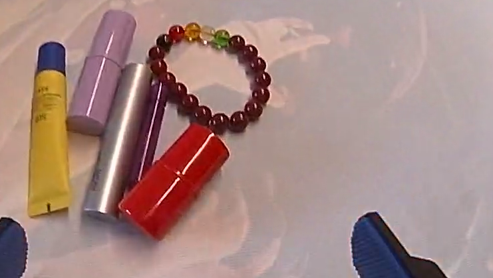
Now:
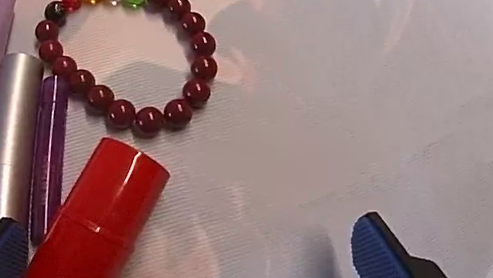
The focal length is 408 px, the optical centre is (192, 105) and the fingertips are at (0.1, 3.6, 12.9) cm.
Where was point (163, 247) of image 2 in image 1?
[215, 204]
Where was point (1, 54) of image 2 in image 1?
[124, 62]
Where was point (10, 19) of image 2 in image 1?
[131, 40]
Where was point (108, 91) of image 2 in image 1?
[195, 99]
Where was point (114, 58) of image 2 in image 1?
[201, 79]
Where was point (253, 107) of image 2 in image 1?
[290, 125]
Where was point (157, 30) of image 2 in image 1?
[233, 65]
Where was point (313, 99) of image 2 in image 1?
[332, 126]
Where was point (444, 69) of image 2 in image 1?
[436, 120]
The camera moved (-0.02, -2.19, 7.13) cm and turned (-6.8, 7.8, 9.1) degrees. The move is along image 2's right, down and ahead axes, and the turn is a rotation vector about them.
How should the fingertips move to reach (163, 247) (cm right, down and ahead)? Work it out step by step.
Same point in image 1: (215, 204)
Lens distortion: small
With the camera's turn undone = (215, 204) rotated by (6.8, -7.8, -9.1) degrees = (171, 154)
Disparity in y = 154 − 247 = -93 px
Pixels from centre = 154 − 105 = 49 px
Depth = (focal length × move down − pixels from centre × move ahead) ÷ disparity = (408 × (-2.19) − 49 × 7.13) ÷ (-93) = (-893.52 − 349.37) ÷ (-93) = -1242.89 ÷ (-93) = 13.4 cm
Right of the camera ≈ -1.0 cm
Down from the camera ≈ 4.8 cm
From the fingertips = (right, down, depth) − fingertips = (-1.0, 4.8, 13.4) − (0.1, 3.6, 12.9) = (-1.1, 1.2, 0.5) cm
Is that point where the fingertips would close? maybe
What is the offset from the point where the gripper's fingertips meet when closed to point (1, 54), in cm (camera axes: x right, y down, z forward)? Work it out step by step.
Same point in image 1: (124, 62)
Lens distortion: too large to triangulate
Depth by eye ≈ 14.3 cm
Right of the camera ≈ -7.3 cm
Down from the camera ≈ -1.9 cm
From the fingertips = (right, down, depth) − fingertips = (-7.3, -1.9, 14.3) − (0.1, 3.6, 12.9) = (-7.4, -5.5, 1.4) cm
Is that point where the fingertips would close? no
